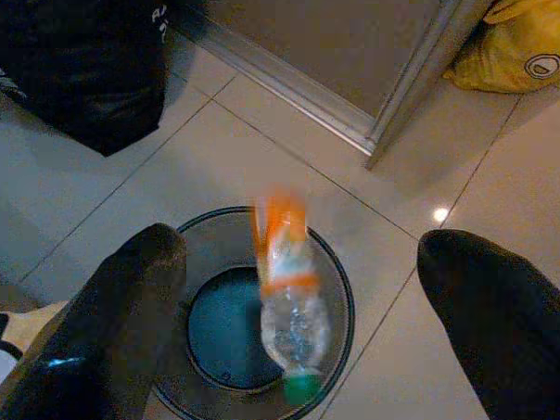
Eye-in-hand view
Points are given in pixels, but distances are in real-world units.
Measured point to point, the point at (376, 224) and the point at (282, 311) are 15.3 inches apart.
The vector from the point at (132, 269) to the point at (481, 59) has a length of 34.8 inches.
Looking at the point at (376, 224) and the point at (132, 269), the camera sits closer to the point at (132, 269).
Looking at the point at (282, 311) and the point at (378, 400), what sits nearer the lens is the point at (282, 311).
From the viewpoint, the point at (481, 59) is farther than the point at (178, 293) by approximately 26.5 inches.
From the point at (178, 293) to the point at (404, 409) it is 24.1 inches.
